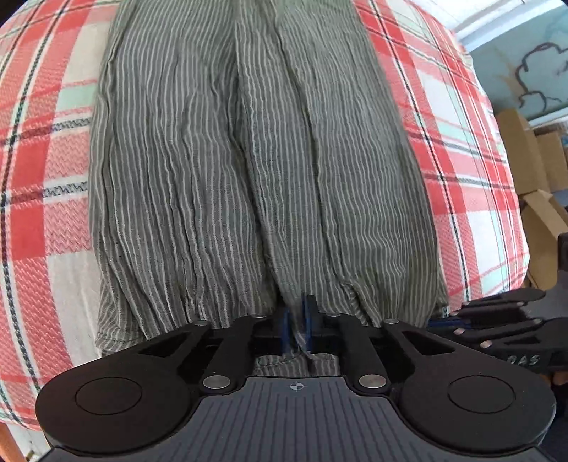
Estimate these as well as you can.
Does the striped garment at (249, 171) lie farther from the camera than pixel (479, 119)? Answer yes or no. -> No.
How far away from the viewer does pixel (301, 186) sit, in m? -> 0.163
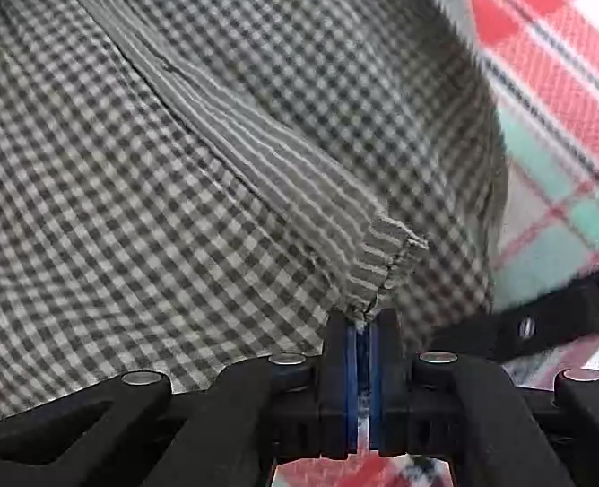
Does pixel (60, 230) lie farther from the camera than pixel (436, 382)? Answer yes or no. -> Yes.
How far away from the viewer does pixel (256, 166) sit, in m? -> 0.217
